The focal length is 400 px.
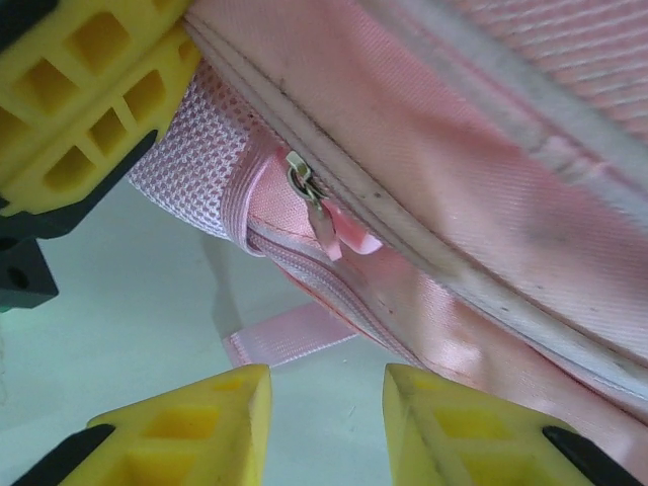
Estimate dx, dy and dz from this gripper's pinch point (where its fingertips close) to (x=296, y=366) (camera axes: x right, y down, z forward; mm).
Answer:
(-16, 36, 130)

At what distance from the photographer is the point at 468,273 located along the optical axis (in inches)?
3.41

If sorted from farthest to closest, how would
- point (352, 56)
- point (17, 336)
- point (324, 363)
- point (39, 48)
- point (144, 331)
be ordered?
point (17, 336) → point (144, 331) → point (324, 363) → point (352, 56) → point (39, 48)

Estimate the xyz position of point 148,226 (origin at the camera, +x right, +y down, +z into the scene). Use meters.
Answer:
(-0.117, -0.010, 0.269)

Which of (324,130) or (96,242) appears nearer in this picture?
(324,130)

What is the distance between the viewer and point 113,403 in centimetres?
28.7

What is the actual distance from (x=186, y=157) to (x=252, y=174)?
21mm

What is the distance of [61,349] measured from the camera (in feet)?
1.022

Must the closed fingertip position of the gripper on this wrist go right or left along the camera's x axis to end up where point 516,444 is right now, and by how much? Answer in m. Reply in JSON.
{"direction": "right", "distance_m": 0.028}

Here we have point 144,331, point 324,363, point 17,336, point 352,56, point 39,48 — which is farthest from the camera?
point 17,336

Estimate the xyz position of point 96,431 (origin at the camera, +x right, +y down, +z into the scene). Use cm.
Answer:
(-3.5, 3.0, 6.2)

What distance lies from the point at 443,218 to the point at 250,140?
63 millimetres

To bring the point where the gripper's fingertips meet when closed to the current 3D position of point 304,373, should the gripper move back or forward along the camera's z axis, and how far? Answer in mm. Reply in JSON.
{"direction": "forward", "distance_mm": 128}

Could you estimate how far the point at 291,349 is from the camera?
0.225 m

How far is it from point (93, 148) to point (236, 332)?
17.2cm

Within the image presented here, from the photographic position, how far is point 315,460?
22.0 cm

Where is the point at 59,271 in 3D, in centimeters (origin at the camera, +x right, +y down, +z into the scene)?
(-20.6, 2.4, 31.0)

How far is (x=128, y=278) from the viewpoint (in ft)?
0.914

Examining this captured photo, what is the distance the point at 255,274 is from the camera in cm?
23.4

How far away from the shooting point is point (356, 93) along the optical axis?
0.084 metres

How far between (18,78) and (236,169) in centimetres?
6.2

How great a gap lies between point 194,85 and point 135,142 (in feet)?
0.091

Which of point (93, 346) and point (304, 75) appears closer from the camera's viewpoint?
point (304, 75)

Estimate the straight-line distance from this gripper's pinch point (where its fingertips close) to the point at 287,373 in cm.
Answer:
14.0

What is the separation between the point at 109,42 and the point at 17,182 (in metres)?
0.032

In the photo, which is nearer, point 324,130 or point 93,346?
point 324,130

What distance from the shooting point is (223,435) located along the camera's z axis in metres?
0.062
